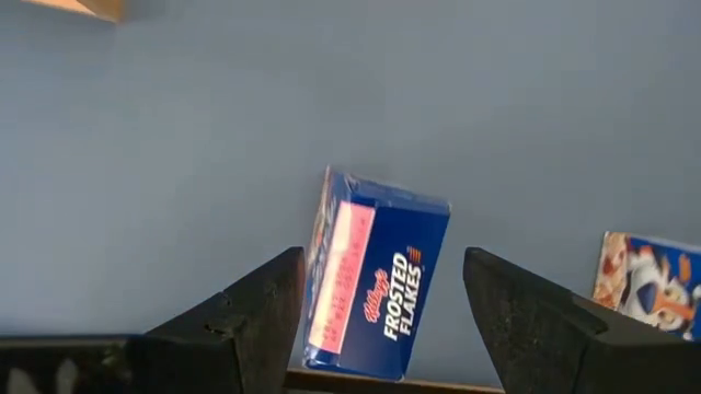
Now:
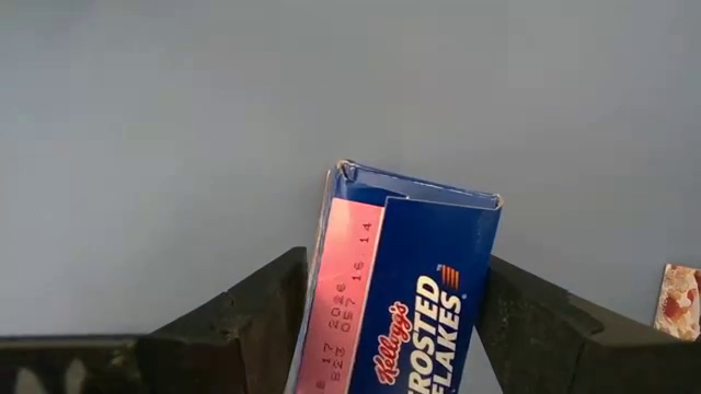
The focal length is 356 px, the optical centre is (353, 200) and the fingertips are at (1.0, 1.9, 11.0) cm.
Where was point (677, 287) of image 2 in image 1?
[612, 250]
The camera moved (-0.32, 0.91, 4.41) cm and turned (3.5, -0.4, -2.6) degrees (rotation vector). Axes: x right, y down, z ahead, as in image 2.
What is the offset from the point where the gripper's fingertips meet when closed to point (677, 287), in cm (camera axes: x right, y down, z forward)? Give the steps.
Same point in image 1: (612, 250)
Lens distortion: small
Corrected for the turn = (612, 250) rotated by (-3.5, 0.4, 2.6) degrees = (616, 285)
Disparity in x = 616 - 677 = -61 px
Pixels from centre = 616 - 353 = 263 px
Depth = (focal length × move right - pixels from centre × move ahead) / disparity = (356 × (-0.32) - 263 × 4.41) / (-61) = (-113.92 - 1159.83) / (-61) = -1273.75 / (-61) = 20.9 cm
Right of the camera ≈ 19.3 cm
Down from the camera ≈ 5.2 cm
From the fingertips = (right, down, depth) - fingertips = (19.3, 5.2, 20.9) - (1.0, 1.9, 11.0) = (18.3, 3.3, 9.9) cm
If I closed now, would that point be between the fingertips? no
